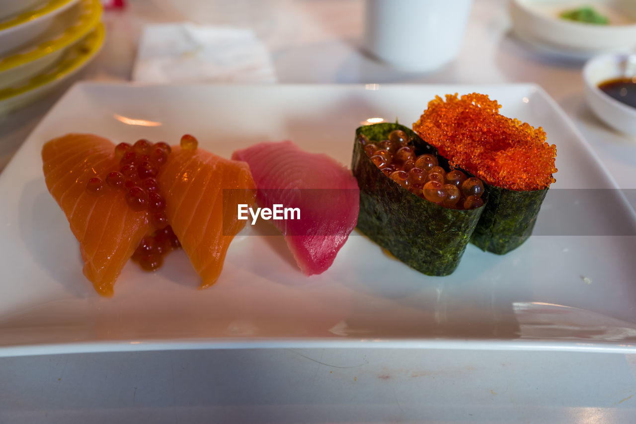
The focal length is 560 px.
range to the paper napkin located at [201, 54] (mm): 373
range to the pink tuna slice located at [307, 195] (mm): 255
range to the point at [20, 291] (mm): 224
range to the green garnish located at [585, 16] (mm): 400
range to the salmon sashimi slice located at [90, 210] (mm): 231
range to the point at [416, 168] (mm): 230
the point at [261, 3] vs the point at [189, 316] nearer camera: point at [189, 316]
